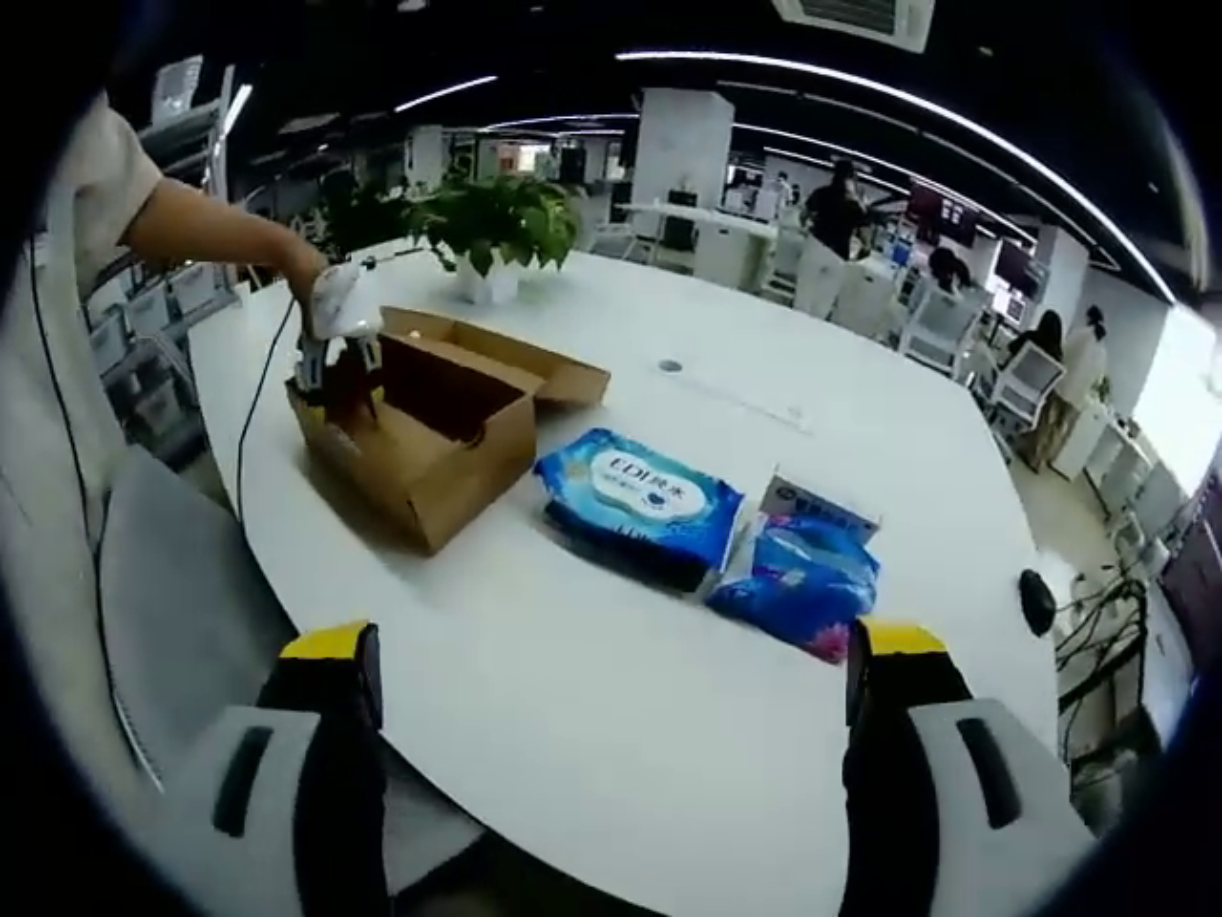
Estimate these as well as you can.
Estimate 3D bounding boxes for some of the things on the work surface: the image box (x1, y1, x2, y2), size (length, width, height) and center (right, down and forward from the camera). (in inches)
blue wet wipes pack: [706, 516, 880, 663], [4.9, 3.4, 2.5], [6.1, 4.0, 11.5] in
blue tissue pack: [535, 428, 743, 592], [6.9, 4.3, 1.8], [1.0, 1.7, 14.2] in

